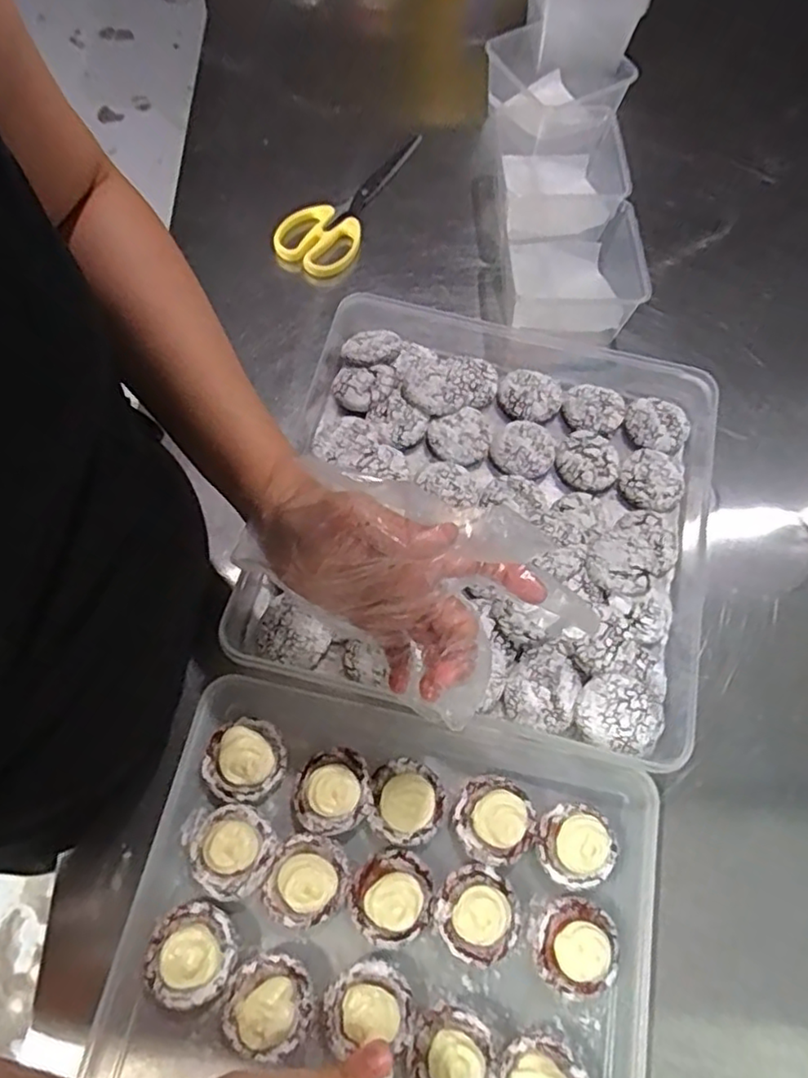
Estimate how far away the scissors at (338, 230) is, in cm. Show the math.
Opposite edges: (271, 238), (421, 142)
Actual span parallel to the image plane ≈ 16.3 cm
Span in the image = √((421 − 271)² + (238 − 142)²) = 178 px
Focal length ≈ 640 px
Distance from the camera = focal length × actual span / span in the image = 640 × 16.3 / 178 = 58.6 cm
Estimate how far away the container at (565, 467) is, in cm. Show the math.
Opposite edges: (241, 565), (698, 683)
Actual span parallel to the image plane ≈ 34.0 cm
Span in the image = √((698 − 241)² + (683 − 565)²) = 472 px
Distance from the camera = focal length × actual span / span in the image = 640 × 34.0 / 472 = 46.1 cm
